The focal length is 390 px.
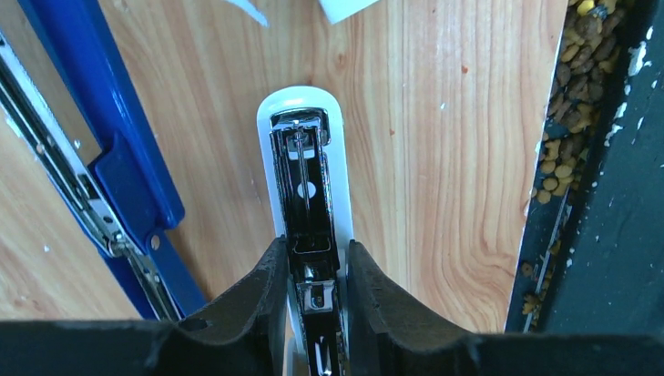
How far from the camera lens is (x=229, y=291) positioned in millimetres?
91

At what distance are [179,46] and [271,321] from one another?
108mm

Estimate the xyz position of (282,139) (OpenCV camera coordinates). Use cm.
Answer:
(-1.5, -1.5, 12.3)

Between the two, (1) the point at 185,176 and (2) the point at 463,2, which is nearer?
(2) the point at 463,2

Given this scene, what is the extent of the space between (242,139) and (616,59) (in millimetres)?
145

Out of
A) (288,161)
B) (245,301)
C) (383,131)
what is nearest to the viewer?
(245,301)

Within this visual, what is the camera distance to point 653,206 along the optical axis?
0.554 feet

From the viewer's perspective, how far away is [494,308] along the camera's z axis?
209 millimetres

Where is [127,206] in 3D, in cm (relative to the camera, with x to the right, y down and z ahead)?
(-7.9, 0.7, 15.0)

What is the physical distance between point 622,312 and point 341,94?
0.190m

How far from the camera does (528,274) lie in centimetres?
21.8

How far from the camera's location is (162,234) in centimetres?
16.7

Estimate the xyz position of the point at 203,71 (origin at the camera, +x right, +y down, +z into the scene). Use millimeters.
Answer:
(-47, -42, 143)

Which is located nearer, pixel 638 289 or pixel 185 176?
pixel 185 176

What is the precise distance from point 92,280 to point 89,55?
13.3 cm

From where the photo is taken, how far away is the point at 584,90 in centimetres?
15.9

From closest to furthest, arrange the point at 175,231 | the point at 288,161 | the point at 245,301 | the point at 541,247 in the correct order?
the point at 245,301
the point at 288,161
the point at 175,231
the point at 541,247

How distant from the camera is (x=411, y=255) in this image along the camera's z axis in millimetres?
190

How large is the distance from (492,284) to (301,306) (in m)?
0.110

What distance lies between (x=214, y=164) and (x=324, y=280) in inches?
2.72

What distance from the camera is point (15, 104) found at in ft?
0.402

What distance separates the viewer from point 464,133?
0.153 m

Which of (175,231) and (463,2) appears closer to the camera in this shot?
(463,2)
